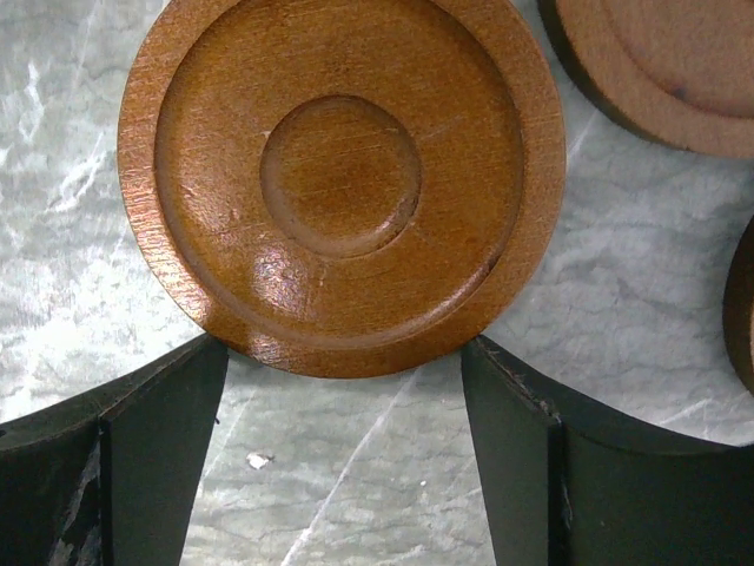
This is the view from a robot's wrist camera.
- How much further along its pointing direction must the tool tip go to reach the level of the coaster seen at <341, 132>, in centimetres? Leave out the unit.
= 2.8
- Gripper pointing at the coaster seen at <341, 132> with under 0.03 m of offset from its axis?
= no
